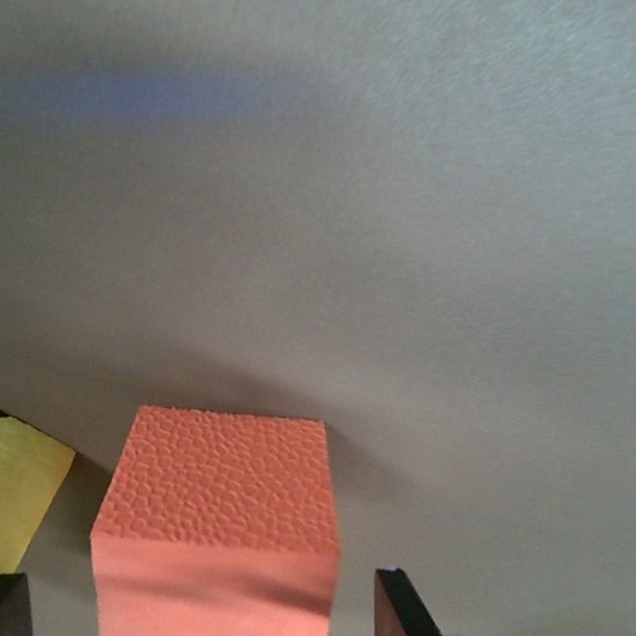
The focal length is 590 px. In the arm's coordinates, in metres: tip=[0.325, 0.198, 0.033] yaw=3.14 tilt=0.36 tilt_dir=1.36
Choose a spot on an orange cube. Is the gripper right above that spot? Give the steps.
Orange cube: at (216, 556)
Going straight down, the gripper lands at: (203, 577)
Offset right in the image ~ 0.006 m
Offset up in the image ~ 0.028 m
Image right, in the arm's axes = (cos(yaw), sin(yaw)) = (cos(3.14), sin(3.14)) = (-1.000, 0.002)
Image up, in the arm's axes = (-sin(yaw), cos(yaw)) = (-0.002, -1.000)
Move = offset right * image right + offset up * image up = 0.006 * (-1.000, 0.002) + 0.028 * (-0.002, -1.000) = (-0.006, -0.028) m
Target = tip + move = (0.325, 0.198) + (-0.006, -0.028) = (0.319, 0.170) m
Distance to move = sqrt((-0.006)**2 + (-0.028)**2) = 0.029 m
Lined up (within 0.02 m)? 0.029 >= 0.02, so no
